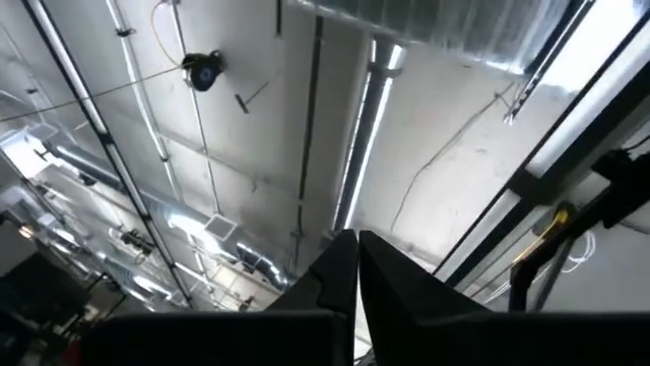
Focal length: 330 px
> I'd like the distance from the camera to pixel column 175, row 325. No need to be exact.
approx. 3 cm
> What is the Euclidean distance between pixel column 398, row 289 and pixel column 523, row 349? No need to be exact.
approx. 3 cm
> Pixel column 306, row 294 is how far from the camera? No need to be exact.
approx. 6 cm
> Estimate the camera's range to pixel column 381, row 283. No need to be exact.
approx. 7 cm
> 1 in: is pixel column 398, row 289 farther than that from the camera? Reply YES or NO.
YES
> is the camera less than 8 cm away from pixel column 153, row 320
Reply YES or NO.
YES
